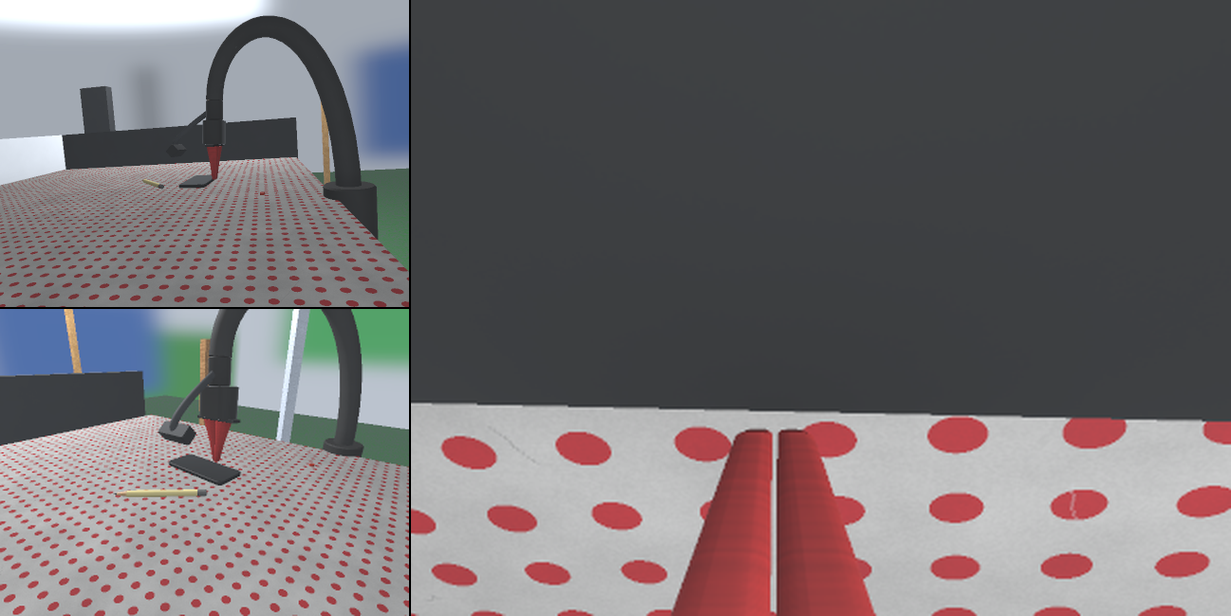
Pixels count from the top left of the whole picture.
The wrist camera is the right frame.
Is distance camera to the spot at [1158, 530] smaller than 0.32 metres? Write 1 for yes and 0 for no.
1
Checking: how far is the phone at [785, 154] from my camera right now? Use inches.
3 inches.
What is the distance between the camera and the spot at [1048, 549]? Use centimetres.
The spot at [1048, 549] sits about 14 centimetres away.
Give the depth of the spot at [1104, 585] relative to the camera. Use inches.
Roughly 6 inches from the viewpoint.
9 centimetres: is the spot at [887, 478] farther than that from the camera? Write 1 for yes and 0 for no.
1
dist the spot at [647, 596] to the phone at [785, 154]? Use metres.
Around 0.12 metres.
